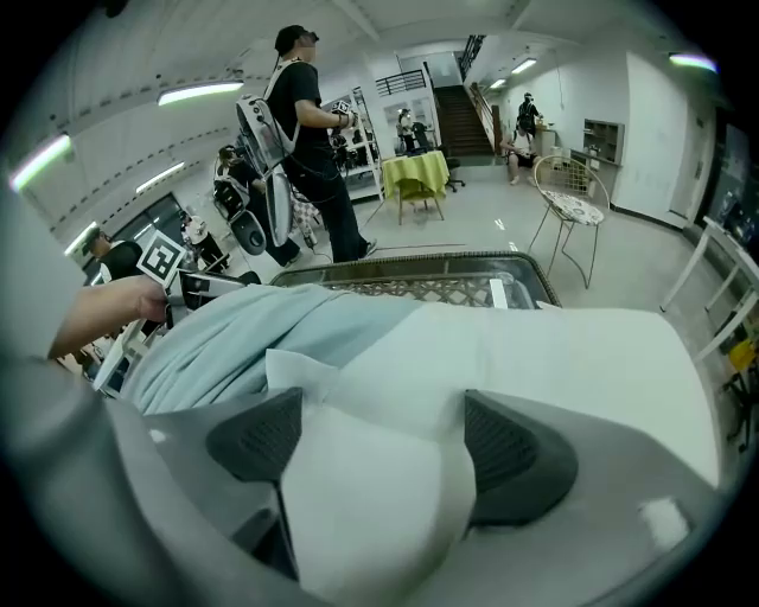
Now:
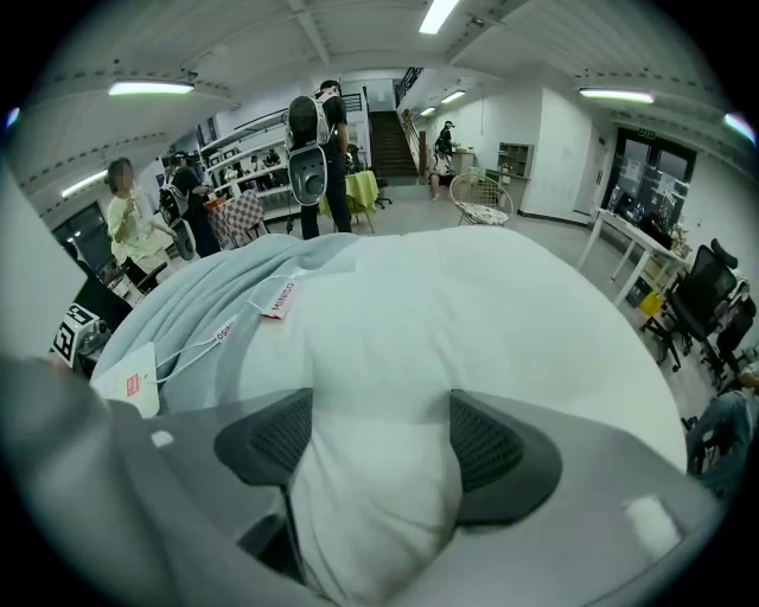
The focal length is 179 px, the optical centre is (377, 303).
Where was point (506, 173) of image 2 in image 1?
[595, 156]
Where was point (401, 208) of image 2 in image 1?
[475, 191]
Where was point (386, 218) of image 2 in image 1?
[458, 203]
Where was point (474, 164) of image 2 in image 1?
[557, 143]
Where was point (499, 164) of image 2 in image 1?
[586, 145]
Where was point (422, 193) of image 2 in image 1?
[499, 175]
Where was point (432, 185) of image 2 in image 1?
[510, 166]
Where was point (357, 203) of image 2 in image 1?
[425, 187]
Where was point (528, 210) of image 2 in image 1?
[620, 204]
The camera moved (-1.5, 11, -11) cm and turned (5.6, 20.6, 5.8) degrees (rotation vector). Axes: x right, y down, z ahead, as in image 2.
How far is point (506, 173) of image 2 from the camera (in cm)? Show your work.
In image 1: (595, 156)
Lens distortion: too large to triangulate
Depth by eye ~ 246.4 cm
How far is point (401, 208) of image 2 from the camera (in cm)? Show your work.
In image 1: (475, 191)
Lens distortion: too large to triangulate
Depth by eye ~ 291.0 cm
